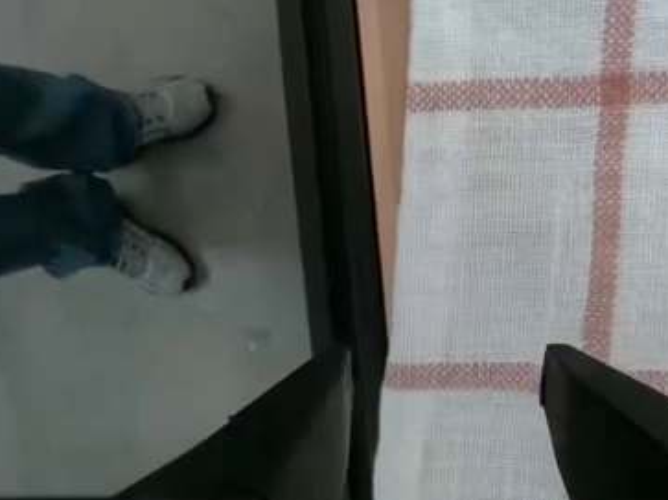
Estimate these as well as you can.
Q1. How far away from the viewer does the surface at (459, 322) sit, in cm? Number only.
A1. 14.0

Q2. The surface at (486, 442) vs the surface at (297, 484), which is nearer the lens?
A2. surface at (297, 484)

Q3. Which of these two is further from the camera: the surface at (657, 324), the surface at (595, 375)?
A3. surface at (657, 324)

Q4. How far into the scene is the surface at (505, 228), counting from the camera, in cm? Number only.
A4. 13.5

Q5. Camera distance of the surface at (534, 43), in cm? Number only.
A5. 13.1

Q6. Distance, the surface at (534, 43) to the surface at (505, 228), in cm? Number only.
A6. 4.2

Q7. Distance from the surface at (657, 324) to the surface at (459, 322), in cm? Number only.
A7. 4.4

